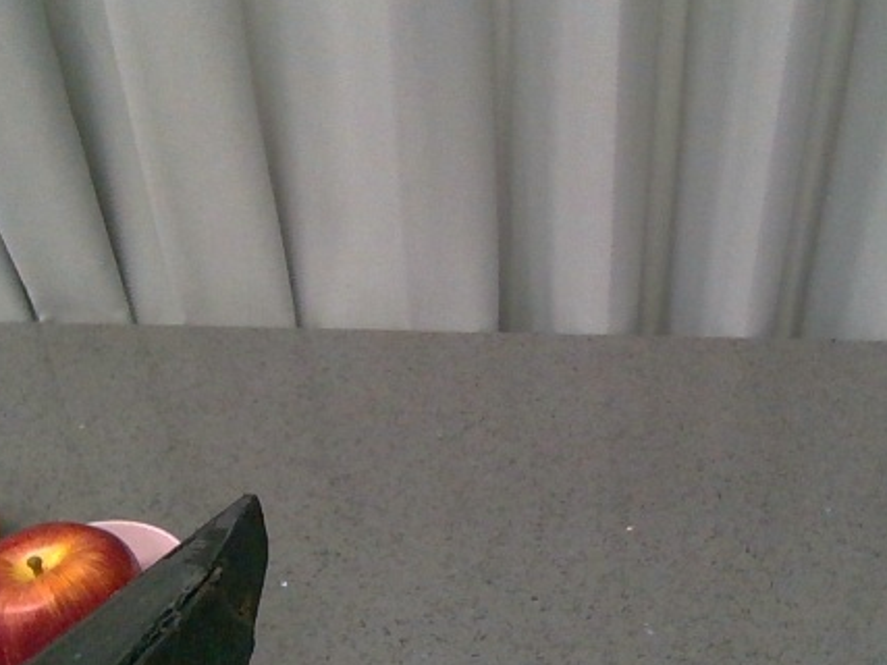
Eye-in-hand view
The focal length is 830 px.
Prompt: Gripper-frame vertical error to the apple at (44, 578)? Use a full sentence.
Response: The up/down move of the end effector in its own frame that lines it up with the apple at (44, 578) is 20.0 cm down.

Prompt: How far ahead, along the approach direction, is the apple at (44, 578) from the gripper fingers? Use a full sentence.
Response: Only counting the approach direction, the apple at (44, 578) is forward of the fingertip plane by 17.6 cm.

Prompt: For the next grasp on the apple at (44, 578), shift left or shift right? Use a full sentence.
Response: Relative to the end effector, the apple at (44, 578) falls on the left.

